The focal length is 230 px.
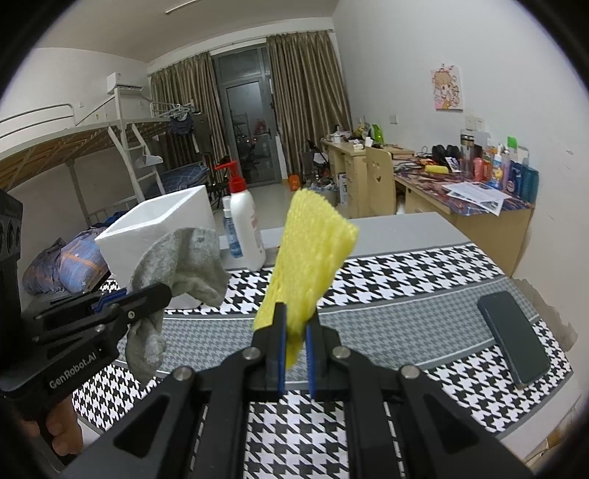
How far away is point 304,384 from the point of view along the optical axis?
218 mm

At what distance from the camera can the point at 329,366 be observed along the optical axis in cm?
7.7

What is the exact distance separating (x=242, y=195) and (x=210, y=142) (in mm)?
3617

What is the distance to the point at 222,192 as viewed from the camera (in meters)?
3.17

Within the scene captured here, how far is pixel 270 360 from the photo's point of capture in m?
0.08

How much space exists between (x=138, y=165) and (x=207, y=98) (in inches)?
84.33

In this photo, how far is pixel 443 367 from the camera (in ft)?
0.64

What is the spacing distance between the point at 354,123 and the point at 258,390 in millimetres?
3749

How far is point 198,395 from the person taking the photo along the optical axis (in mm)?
63

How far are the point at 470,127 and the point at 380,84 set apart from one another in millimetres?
1427

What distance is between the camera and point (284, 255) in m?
0.15

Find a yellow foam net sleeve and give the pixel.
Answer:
(309, 265)

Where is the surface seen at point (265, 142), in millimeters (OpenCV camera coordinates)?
(-512, -1898, 3607)

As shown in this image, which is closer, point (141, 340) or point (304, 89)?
point (141, 340)

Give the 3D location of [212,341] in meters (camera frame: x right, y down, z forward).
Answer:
(-0.117, 0.126, 0.286)

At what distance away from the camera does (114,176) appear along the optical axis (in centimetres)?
222.6

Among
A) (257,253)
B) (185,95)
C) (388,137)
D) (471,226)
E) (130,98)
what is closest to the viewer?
(257,253)

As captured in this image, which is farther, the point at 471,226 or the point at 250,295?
the point at 471,226
